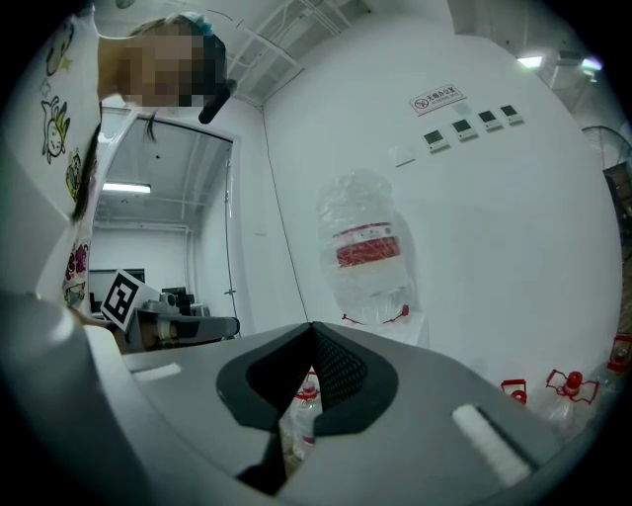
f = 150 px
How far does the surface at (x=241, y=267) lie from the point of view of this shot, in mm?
926 mm.

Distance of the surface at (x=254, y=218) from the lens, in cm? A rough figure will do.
107 cm.

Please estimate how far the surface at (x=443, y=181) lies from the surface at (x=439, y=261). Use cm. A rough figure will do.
30 cm.

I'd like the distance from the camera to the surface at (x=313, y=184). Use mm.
822 mm.

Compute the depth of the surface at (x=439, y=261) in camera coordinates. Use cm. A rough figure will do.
44 cm.

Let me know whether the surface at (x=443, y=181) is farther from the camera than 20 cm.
Yes.

